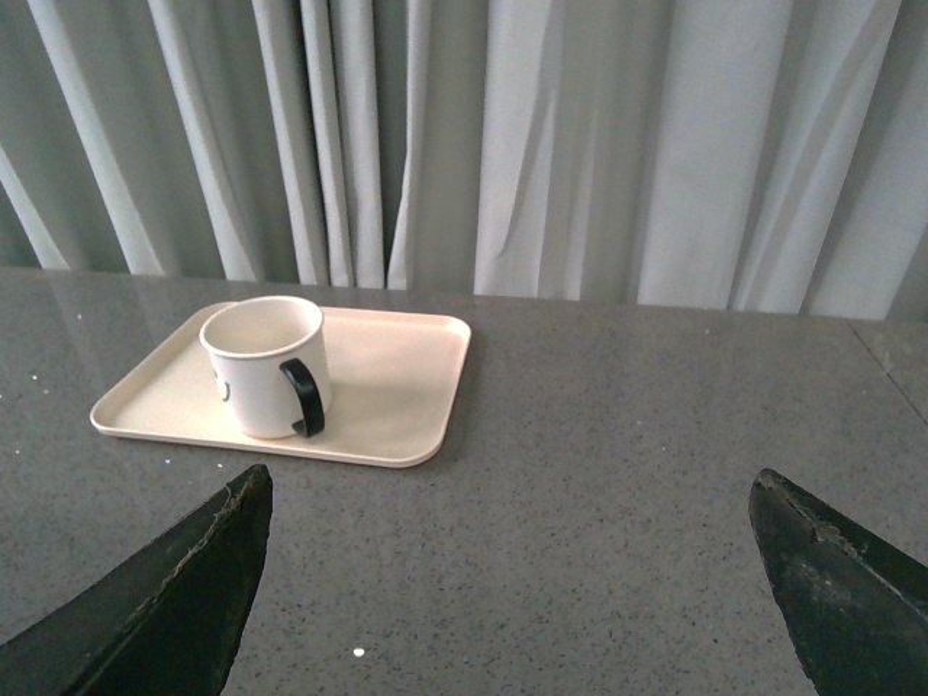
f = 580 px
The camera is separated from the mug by 43 centimetres.
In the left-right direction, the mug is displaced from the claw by 14 centimetres left.
